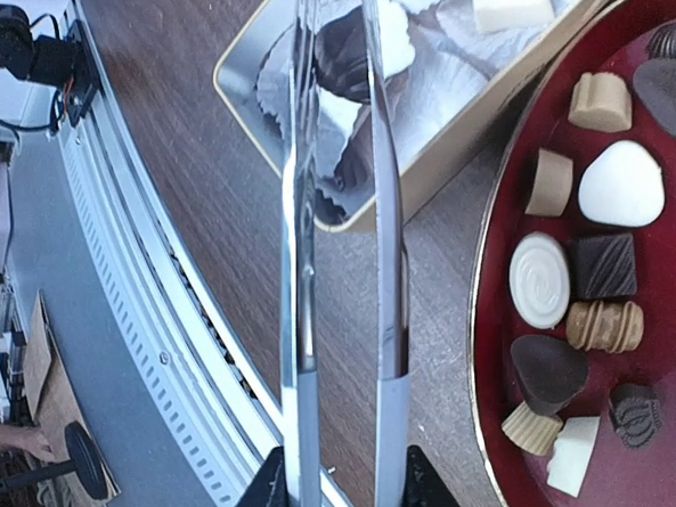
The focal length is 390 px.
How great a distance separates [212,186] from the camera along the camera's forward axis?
24.7cm

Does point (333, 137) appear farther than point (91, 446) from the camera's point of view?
No

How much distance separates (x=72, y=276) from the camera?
373 millimetres

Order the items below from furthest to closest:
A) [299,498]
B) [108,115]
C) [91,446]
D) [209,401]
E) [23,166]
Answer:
[23,166], [91,446], [108,115], [209,401], [299,498]

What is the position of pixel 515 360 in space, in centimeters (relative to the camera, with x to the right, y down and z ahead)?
(6.9, 4.2, 13.6)

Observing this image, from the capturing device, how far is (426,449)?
0.579 ft

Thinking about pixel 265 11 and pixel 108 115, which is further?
pixel 108 115

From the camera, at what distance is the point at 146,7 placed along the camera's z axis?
30.4cm

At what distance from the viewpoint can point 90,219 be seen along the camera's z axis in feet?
1.120

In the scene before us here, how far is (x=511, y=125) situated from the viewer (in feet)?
0.513

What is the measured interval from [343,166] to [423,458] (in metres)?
0.130

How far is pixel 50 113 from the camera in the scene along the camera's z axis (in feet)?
1.393

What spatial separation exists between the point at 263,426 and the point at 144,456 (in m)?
0.187

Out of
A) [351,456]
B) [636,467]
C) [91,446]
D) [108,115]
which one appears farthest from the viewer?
[91,446]

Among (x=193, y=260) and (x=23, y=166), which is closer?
(x=193, y=260)

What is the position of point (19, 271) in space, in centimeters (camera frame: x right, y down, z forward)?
(-56.6, 3.1, 52.6)

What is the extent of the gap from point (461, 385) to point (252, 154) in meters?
0.175

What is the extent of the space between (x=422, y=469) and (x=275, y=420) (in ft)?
0.562

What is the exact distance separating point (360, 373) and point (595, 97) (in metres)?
0.167

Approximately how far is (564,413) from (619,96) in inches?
5.17

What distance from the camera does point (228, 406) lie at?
249 mm

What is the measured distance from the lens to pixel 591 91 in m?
0.114

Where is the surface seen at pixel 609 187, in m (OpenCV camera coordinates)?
(0.099, -0.024, 0.116)
